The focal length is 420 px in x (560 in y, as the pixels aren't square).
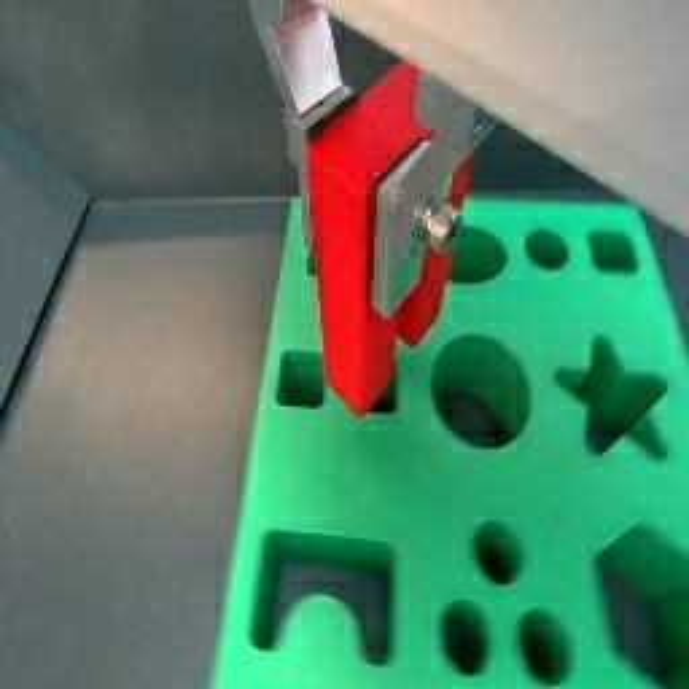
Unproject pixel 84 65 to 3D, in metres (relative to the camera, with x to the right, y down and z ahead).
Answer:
(-0.189, -0.157, 0.312)

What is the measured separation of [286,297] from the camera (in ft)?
0.847

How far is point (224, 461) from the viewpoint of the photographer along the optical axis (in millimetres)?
268

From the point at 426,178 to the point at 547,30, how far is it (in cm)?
4.7

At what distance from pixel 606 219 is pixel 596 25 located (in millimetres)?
252

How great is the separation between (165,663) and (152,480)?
8.1 cm

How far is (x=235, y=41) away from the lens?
29.9 cm

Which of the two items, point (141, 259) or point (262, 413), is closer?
point (262, 413)

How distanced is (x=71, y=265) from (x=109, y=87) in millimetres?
113

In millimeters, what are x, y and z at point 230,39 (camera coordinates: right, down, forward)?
(-76, -164, 298)

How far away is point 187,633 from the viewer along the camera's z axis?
0.227 metres

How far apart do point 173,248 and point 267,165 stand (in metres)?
0.095

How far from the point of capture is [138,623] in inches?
9.07

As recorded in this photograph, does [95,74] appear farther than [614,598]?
Yes

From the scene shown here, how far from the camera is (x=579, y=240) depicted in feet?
0.860

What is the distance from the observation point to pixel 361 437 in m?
0.217

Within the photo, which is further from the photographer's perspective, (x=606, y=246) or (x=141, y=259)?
(x=141, y=259)

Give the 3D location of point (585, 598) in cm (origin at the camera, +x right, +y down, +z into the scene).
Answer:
(10.7, 8.2, 17.8)

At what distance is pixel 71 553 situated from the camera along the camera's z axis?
0.248m

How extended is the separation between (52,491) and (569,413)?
12.14 inches

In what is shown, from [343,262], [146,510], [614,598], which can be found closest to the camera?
[343,262]

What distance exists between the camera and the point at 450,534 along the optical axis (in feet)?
0.634

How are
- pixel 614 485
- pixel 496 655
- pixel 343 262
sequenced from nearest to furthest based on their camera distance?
pixel 343 262 → pixel 496 655 → pixel 614 485
